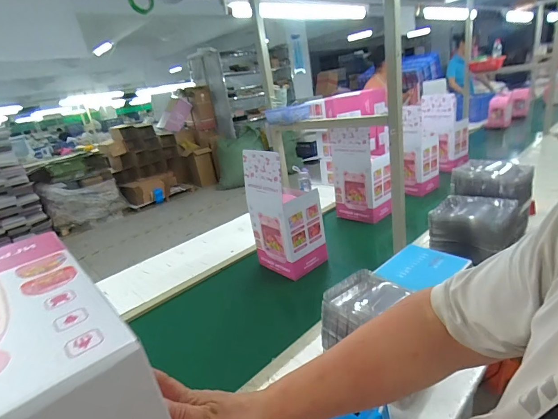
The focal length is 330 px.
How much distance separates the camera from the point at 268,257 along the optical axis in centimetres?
140.7

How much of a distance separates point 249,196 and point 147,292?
1.953 feet

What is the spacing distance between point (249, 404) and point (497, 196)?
1.264 meters

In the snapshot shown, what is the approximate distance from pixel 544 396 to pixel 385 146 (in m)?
2.271

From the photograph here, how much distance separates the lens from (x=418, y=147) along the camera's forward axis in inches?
72.48

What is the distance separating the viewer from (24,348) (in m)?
0.231

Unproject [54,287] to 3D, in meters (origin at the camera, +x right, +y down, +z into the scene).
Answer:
(-0.204, 0.071, 0.303)

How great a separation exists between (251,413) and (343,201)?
1520mm

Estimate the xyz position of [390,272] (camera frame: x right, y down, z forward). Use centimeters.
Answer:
(35.4, 19.9, 105.6)

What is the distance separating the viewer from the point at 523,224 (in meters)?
1.270

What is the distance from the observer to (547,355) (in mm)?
235

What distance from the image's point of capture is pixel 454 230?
120.3 centimetres

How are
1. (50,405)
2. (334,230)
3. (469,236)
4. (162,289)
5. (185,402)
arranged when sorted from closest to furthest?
1. (50,405)
2. (185,402)
3. (469,236)
4. (162,289)
5. (334,230)

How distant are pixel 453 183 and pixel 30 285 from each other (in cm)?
141.4

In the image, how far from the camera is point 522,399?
0.809 feet

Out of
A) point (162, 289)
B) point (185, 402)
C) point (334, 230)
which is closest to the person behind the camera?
point (185, 402)

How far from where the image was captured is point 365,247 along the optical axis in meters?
1.650

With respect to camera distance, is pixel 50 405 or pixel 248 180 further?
pixel 248 180

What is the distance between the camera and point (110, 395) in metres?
0.210

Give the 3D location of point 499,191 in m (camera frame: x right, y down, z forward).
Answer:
(0.835, -0.070, 1.254)

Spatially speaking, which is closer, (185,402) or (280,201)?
(185,402)

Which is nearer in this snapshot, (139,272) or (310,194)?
(310,194)

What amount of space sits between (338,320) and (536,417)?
23.63 inches
